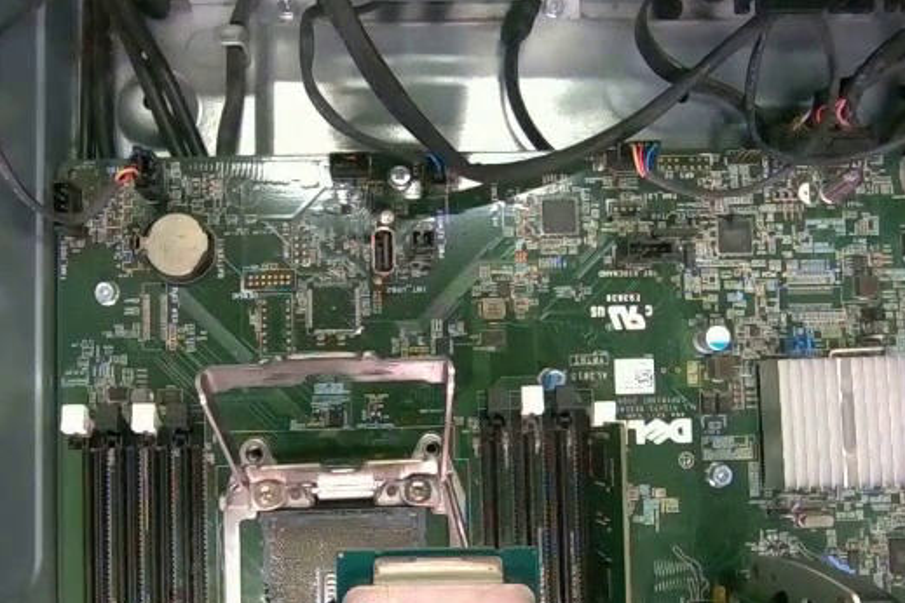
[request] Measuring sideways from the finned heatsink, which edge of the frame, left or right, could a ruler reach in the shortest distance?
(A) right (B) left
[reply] A
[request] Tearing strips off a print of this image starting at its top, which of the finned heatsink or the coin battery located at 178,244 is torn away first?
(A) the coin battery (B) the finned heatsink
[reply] A
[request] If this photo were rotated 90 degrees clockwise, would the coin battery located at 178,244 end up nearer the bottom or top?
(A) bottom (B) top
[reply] B
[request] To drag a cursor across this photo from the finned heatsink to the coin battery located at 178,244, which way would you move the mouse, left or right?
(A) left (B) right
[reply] A
